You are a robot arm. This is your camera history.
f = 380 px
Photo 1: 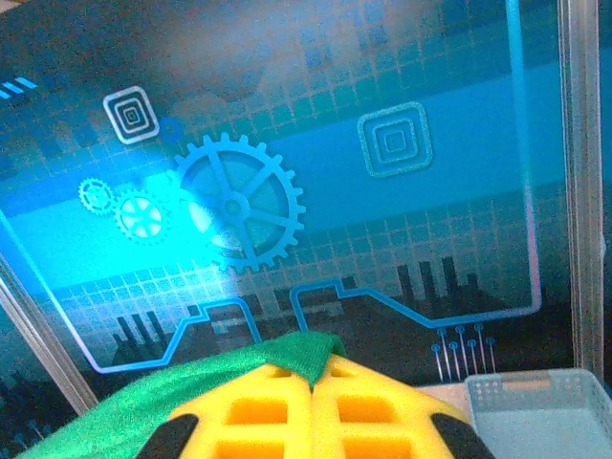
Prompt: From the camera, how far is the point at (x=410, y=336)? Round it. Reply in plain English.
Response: Roughly 31 in.

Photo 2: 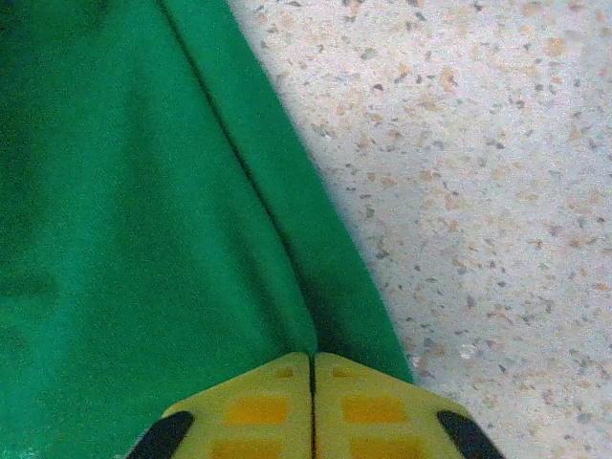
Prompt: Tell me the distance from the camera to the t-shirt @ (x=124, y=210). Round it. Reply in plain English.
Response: Somewhere near 4 in.

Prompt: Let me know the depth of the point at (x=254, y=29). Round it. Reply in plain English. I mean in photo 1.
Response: Around 24 in.

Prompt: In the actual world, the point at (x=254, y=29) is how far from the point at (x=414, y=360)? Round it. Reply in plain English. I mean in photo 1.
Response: Roughly 28 in in a straight line.

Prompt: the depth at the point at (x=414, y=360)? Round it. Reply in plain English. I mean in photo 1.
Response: That's 32 in.

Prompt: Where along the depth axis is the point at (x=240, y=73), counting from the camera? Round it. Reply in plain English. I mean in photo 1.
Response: 25 in or so.

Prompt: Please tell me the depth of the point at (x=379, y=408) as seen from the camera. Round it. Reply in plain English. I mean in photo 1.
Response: About 3 in from the camera.

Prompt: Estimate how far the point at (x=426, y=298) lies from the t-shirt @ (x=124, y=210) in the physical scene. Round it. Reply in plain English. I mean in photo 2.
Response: roughly 3 in

